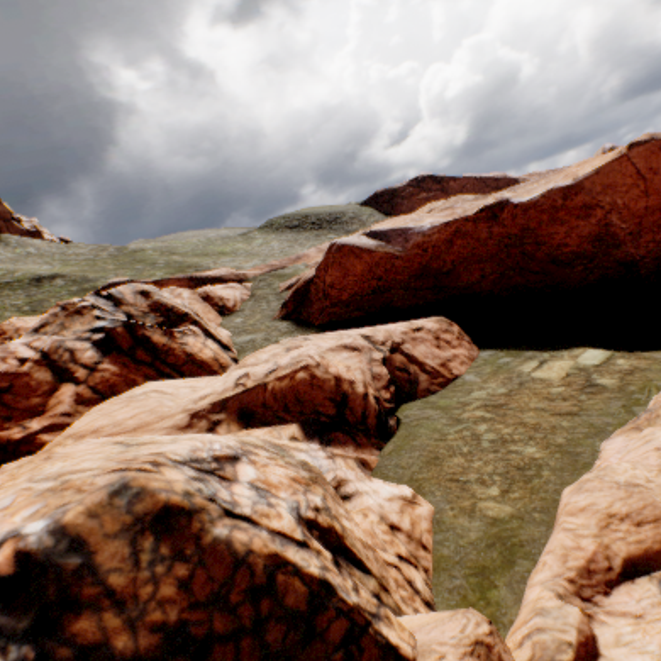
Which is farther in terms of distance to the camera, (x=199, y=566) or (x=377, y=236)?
(x=377, y=236)

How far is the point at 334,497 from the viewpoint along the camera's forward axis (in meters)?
12.7

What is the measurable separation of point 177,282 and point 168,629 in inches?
1738

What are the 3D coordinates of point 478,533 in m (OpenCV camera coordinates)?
(4.36, 5.94, 15.15)

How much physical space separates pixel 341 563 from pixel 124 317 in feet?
78.9

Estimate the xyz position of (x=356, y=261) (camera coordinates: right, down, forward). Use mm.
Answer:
(1880, -4443, 36435)

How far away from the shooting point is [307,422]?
19732mm

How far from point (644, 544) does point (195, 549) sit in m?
9.69

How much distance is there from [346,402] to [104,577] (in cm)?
1377

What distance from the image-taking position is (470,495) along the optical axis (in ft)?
55.3

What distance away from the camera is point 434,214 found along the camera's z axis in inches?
1697

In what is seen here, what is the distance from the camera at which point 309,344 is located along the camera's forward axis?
23.8 meters

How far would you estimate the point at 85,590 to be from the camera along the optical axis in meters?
7.43

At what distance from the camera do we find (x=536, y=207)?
33283 mm

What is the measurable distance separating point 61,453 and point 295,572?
6016 millimetres

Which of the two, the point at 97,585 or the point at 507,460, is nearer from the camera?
the point at 97,585

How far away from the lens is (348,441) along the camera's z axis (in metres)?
19.7

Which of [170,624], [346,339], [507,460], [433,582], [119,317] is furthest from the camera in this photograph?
[119,317]

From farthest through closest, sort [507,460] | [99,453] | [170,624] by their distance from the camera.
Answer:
1. [507,460]
2. [99,453]
3. [170,624]

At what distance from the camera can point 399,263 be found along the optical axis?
36.2 metres

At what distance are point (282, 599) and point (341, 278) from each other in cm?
3005

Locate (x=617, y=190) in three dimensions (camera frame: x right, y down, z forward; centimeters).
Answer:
(1776, -853, 3272)

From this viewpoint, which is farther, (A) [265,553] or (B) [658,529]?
(B) [658,529]
